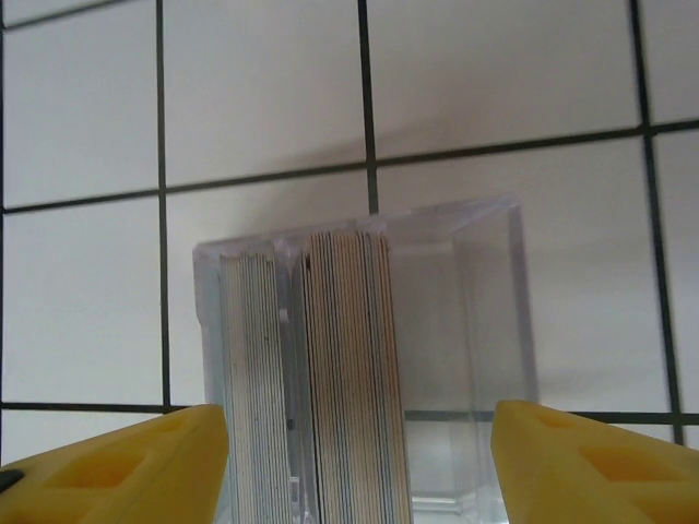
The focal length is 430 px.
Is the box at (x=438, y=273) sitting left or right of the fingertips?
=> Right
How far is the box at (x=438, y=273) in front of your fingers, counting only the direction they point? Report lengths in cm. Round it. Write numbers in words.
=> Eight centimetres
